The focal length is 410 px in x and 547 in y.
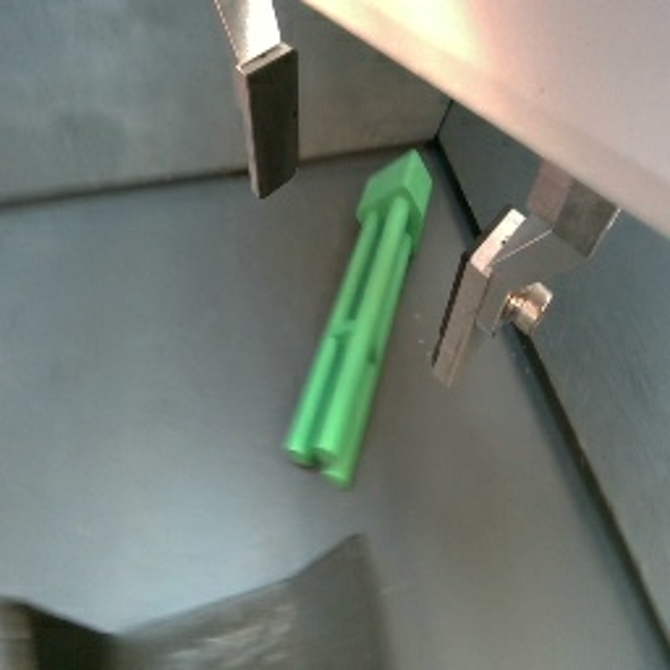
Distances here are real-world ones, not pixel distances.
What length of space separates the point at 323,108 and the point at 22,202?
0.206 metres

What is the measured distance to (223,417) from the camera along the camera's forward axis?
211 millimetres

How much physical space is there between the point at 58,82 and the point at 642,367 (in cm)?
35.0

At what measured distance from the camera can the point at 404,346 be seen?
235 millimetres

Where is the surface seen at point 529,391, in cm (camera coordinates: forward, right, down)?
(22.5, 11.2, 2.2)

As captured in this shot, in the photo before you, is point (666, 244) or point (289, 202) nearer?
point (666, 244)

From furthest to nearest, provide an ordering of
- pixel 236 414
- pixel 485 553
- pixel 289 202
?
1. pixel 289 202
2. pixel 236 414
3. pixel 485 553

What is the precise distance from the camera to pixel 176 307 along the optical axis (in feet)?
0.788

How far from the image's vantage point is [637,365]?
0.631ft

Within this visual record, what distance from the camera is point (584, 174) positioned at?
0.063 meters

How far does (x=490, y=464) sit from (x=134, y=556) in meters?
0.172

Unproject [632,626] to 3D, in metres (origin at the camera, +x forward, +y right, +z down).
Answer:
(0.176, 0.132, 0.094)

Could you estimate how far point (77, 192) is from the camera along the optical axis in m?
0.271

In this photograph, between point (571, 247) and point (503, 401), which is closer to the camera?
point (571, 247)

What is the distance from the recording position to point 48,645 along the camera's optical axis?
0.117m

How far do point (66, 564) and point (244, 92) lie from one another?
16.7cm

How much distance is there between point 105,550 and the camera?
0.181 meters

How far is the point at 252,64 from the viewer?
140 millimetres

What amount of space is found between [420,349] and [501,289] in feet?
0.436

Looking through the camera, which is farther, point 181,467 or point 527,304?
point 181,467

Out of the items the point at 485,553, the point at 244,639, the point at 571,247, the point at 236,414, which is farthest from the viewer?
the point at 236,414

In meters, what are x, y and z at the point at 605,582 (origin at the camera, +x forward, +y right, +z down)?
(0.184, 0.126, 0.083)

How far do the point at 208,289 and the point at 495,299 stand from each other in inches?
7.22
